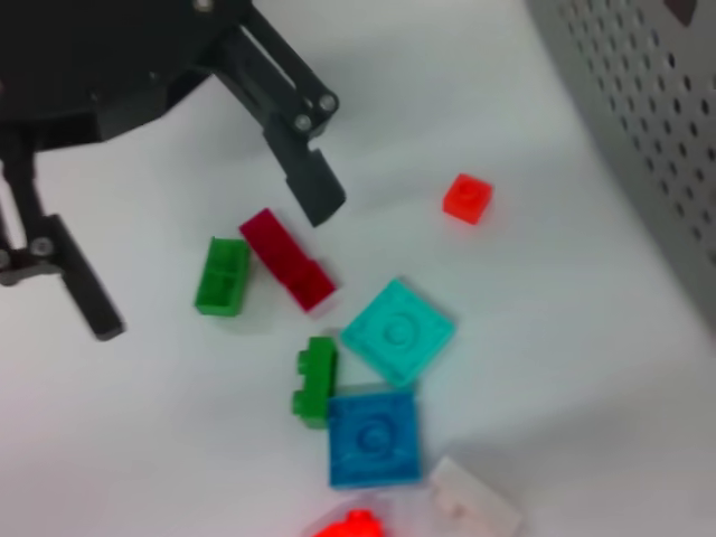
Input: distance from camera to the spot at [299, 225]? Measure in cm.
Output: approx. 30.1 centimeters
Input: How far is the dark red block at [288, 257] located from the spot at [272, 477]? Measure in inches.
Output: approx. 3.5 inches
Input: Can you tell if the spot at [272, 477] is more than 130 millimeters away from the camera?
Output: yes
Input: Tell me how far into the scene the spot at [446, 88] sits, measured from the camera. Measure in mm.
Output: approx. 326 millimeters
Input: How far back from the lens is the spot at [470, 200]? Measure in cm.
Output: approx. 28.7 centimeters
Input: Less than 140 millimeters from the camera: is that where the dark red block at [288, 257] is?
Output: no
